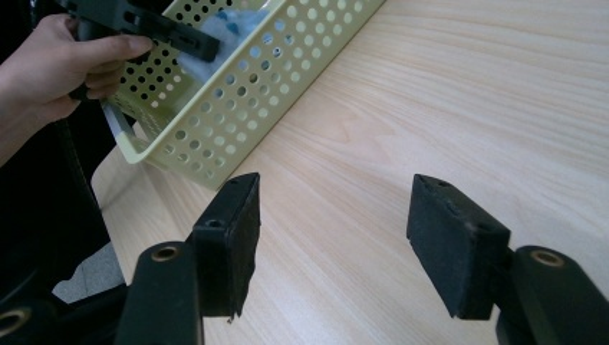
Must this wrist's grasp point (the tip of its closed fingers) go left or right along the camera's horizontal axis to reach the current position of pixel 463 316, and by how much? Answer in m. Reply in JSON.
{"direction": "right", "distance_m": 0.030}

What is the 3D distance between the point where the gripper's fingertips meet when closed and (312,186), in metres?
0.14

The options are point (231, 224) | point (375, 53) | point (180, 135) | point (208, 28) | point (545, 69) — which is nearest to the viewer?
point (231, 224)

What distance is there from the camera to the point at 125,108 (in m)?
0.35

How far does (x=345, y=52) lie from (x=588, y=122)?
198 mm

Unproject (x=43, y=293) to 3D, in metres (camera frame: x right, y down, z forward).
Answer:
(-0.288, 0.135, 0.343)

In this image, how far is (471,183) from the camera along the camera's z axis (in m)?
0.19

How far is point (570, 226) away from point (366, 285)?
0.365ft

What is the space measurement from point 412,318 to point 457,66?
18.0 cm

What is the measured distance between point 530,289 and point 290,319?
0.576 feet

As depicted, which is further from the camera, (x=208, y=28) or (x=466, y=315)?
(x=208, y=28)

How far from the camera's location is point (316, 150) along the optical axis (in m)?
0.27

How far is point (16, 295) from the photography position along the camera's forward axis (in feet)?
1.06

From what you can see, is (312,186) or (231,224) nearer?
(231,224)

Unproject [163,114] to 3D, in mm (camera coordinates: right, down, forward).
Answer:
(-186, -76, 410)

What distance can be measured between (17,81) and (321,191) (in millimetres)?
268

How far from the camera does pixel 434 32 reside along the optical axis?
26.0 centimetres

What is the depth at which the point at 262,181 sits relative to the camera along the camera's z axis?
0.918 feet

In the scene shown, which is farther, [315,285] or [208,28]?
[208,28]

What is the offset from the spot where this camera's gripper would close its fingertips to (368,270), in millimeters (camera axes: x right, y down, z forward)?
(32, 56, 85)

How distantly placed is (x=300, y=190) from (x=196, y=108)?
4.12 inches

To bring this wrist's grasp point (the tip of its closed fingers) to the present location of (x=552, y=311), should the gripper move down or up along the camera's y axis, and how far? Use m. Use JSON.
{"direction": "down", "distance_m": 0.017}

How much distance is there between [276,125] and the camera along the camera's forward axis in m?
0.30

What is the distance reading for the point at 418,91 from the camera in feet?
0.79

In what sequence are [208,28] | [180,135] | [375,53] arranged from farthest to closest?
[208,28], [375,53], [180,135]

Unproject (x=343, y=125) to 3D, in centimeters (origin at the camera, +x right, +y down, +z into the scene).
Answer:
(3.3, -3.9, 26.2)

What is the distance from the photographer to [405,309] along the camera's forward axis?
6.94 inches
